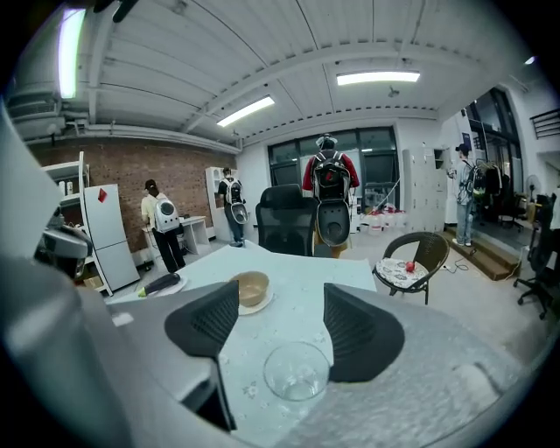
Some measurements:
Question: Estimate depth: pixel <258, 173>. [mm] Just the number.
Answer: 3855

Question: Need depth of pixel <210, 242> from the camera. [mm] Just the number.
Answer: 3158

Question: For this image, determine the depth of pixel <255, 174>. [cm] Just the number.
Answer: 389.7

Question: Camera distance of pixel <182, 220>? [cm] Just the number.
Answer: 233.5

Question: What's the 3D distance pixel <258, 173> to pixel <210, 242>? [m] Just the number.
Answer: 2.403

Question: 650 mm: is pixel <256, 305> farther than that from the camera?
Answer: no

